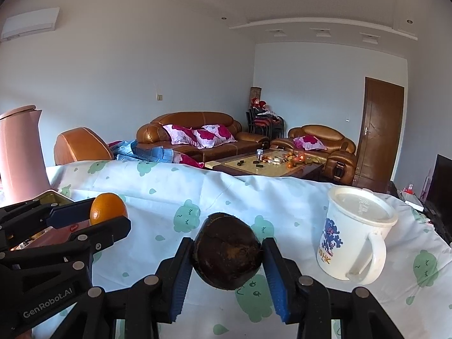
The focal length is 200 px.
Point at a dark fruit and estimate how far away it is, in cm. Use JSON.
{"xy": [228, 255], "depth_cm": 10.2}
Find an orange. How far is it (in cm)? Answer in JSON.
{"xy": [108, 208], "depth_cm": 13.7}
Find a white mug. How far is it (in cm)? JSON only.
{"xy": [354, 232], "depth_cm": 17.3}
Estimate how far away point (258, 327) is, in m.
0.149
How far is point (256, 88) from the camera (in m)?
4.138
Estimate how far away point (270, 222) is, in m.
0.298
